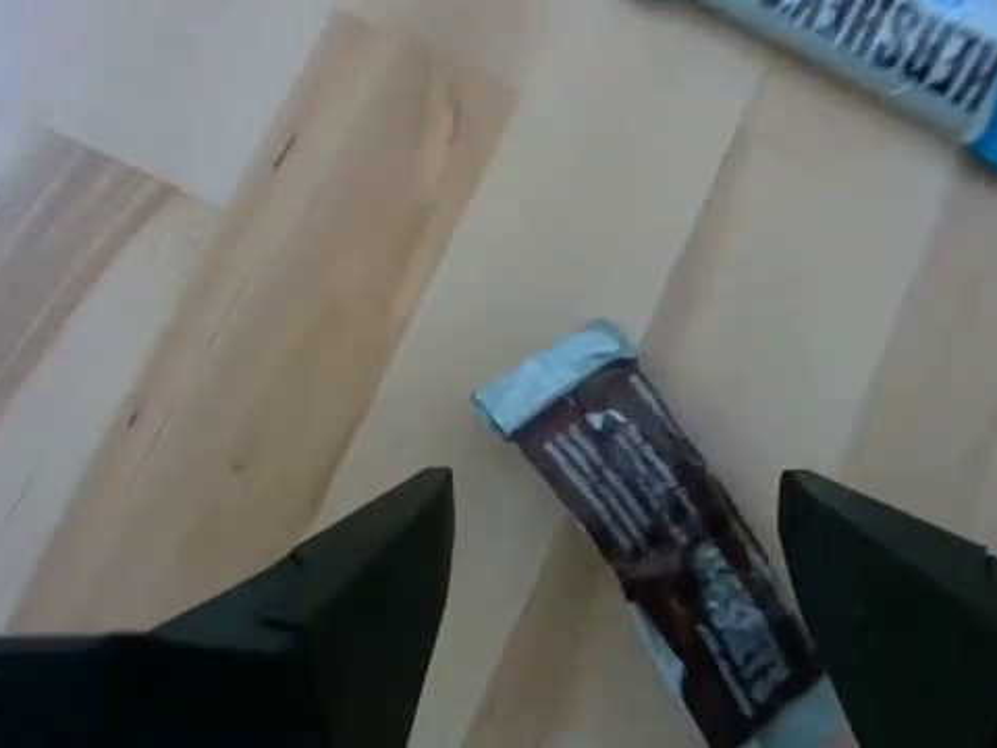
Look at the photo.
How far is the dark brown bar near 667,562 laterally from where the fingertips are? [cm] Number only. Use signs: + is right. +0.9
